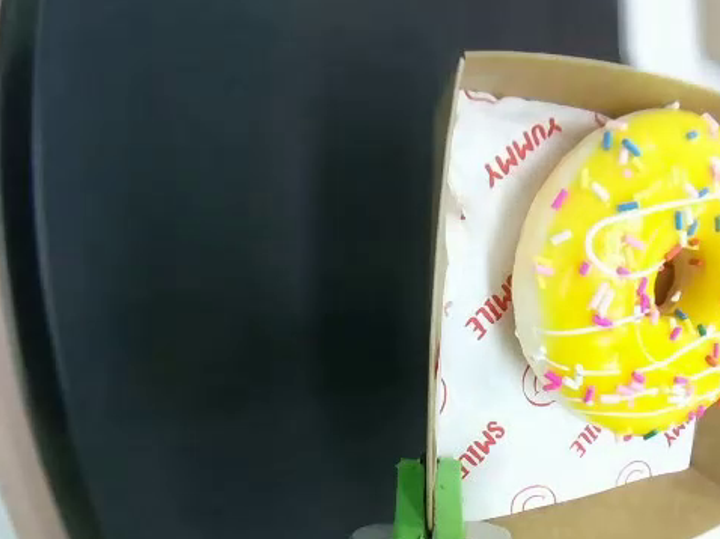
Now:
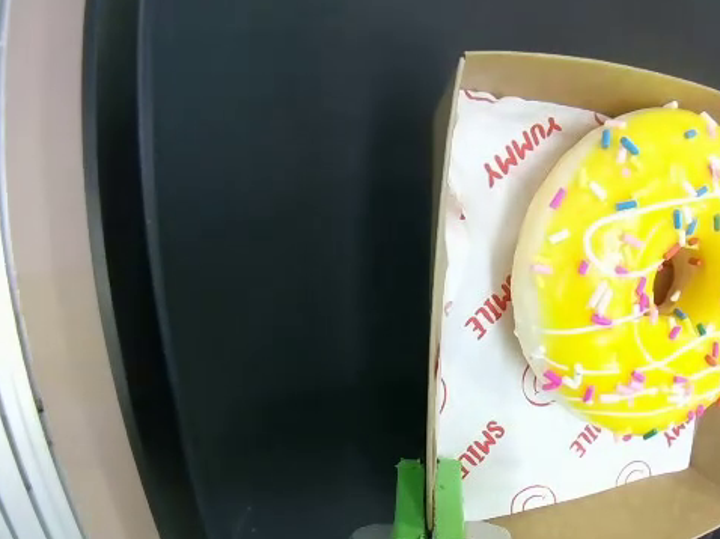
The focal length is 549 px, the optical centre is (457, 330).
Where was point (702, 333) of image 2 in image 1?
moved
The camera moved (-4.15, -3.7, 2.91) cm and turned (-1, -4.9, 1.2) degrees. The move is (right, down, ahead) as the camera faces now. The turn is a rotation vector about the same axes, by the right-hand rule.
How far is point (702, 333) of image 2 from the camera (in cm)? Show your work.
Same point in image 1: it moved, so can't triangulate
Depth by eye ≈ 15.1 cm
